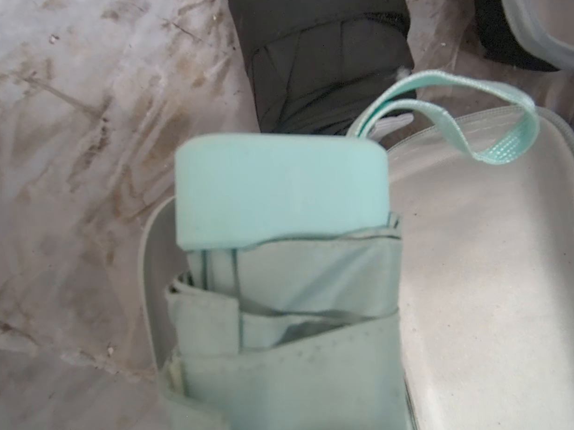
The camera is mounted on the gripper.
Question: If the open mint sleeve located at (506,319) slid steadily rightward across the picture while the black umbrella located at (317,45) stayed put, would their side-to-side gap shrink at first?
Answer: no

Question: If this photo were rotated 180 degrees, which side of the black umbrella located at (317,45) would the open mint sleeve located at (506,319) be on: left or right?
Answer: left

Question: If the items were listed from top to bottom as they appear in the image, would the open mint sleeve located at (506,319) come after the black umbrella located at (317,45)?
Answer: yes

